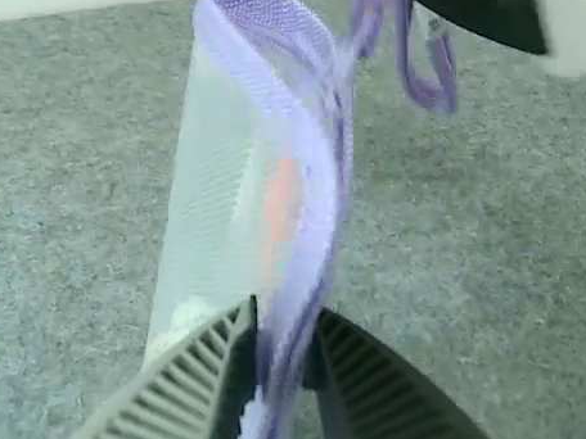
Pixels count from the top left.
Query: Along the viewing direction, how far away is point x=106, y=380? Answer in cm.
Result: 30.1 cm
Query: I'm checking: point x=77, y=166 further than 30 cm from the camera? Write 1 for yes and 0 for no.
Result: 1
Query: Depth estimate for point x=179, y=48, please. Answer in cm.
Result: 48.0 cm
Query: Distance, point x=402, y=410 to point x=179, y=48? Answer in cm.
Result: 43.8 cm
